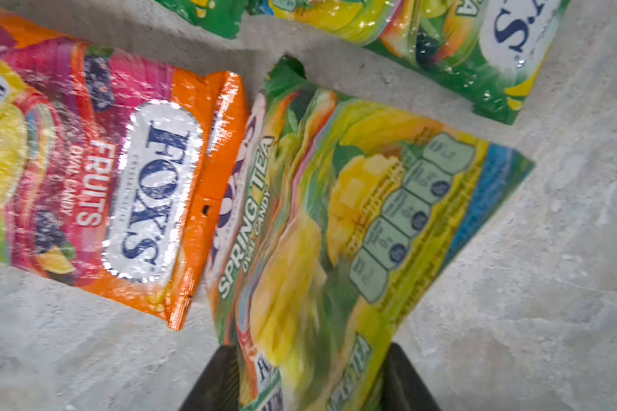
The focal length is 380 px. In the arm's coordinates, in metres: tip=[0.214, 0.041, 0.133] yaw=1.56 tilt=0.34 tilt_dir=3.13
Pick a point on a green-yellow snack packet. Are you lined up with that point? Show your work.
Green-yellow snack packet: pixel (364, 190)
Going straight down, the gripper lands at: (301, 367)
Gap right in the picture ≈ 0.017 m
Gap up in the picture ≈ 0.039 m
Picture right, in the arm's axes = (cos(yaw), sin(yaw)) = (cos(1.56), sin(1.56)) = (0.011, 1.000)
Picture up, in the arm's axes = (-sin(yaw), cos(yaw)) = (-1.000, 0.011)
Move = gap right · picture right + gap up · picture up = 0.017 · (0.011, 1.000) + 0.039 · (-1.000, 0.011) = (-0.039, 0.017) m
New position = tip + move = (0.214, 0.041) + (-0.039, 0.017) = (0.175, 0.058) m
Length of the move = √((-0.039)² + 0.017²) = 0.043 m
Lined up (within 0.02 m)? 0.043 ≥ 0.02, so no
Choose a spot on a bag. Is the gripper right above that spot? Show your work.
Bag: pixel (65, 146)
Going straight down, the gripper lands at: (301, 367)
Gap right in the picture ≈ -0.110 m
Gap up in the picture ≈ 0.041 m
Picture right, in the arm's axes = (cos(yaw), sin(yaw)) = (cos(1.56), sin(1.56)) = (0.011, 1.000)
Picture up, in the arm's axes = (-sin(yaw), cos(yaw)) = (-1.000, 0.011)
Move = gap right · picture right + gap up · picture up = -0.110 · (0.011, 1.000) + 0.041 · (-1.000, 0.011) = (-0.042, -0.110) m
New position = tip + move = (0.214, 0.041) + (-0.042, -0.110) = (0.172, -0.069) m
Length of the move = √((-0.042)² + (-0.110)²) = 0.118 m
Lined up (within 0.02 m)? 0.118 ≥ 0.02, so no
